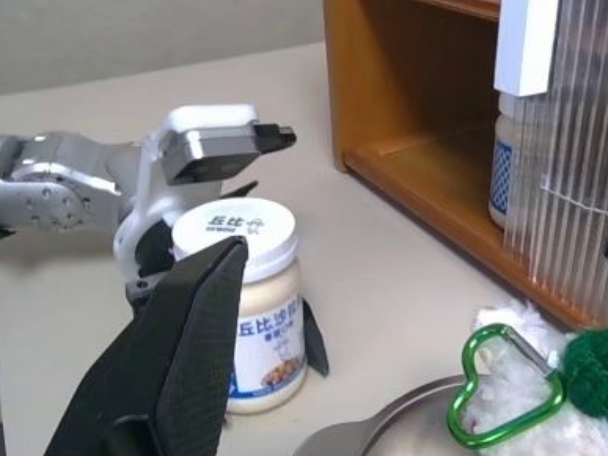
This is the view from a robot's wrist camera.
Question: Is the green heart-shaped clip narrow enough to fit between fingers that open to 0.7 inches? Yes or no?
Answer: no

Question: In which direction, left or right, would the green heart-shaped clip need to slide to be horizontally centred in this wrist-camera image?
Answer: left

Question: In the photo, is the green heart-shaped clip right or left of the white bottle?
Answer: right

Question: To end up at the green heart-shaped clip, does the white bottle have to move farther from the camera or closer to it?
Answer: closer

